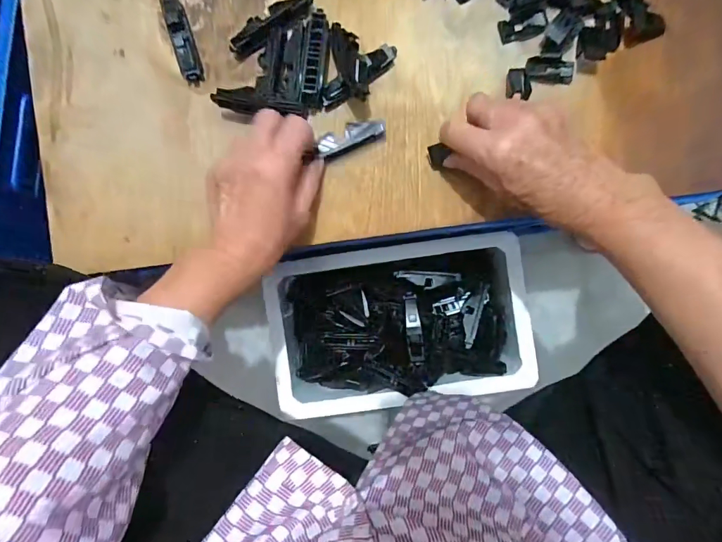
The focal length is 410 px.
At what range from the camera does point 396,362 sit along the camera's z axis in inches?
19.23

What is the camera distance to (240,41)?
364 millimetres

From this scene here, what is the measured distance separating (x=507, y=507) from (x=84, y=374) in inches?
11.88

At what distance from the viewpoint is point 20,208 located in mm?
425

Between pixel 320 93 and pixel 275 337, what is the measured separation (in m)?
0.275

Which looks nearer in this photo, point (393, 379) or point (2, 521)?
point (2, 521)

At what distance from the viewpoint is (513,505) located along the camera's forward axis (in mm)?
310

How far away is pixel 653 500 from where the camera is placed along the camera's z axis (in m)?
0.712

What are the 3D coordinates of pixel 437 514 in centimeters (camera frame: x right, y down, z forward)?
(5.5, 17.4, 29.4)

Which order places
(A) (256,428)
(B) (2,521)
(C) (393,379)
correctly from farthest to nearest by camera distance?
(C) (393,379) > (A) (256,428) > (B) (2,521)

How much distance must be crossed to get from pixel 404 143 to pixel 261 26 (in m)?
0.162

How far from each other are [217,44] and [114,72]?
97 mm

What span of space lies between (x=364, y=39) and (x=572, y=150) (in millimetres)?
209

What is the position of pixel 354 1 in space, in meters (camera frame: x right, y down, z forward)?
(-0.006, -0.242, 0.369)

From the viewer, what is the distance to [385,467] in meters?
0.323

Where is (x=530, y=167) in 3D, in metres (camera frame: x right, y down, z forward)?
(0.119, -0.072, 0.289)

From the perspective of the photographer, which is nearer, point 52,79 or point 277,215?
point 277,215

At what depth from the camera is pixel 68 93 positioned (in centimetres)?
37.3

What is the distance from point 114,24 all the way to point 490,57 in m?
0.341

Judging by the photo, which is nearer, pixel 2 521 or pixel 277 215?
pixel 2 521

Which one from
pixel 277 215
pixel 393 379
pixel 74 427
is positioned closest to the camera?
pixel 74 427

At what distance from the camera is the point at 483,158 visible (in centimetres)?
30.0

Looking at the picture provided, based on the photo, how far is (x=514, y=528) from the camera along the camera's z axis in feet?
0.987
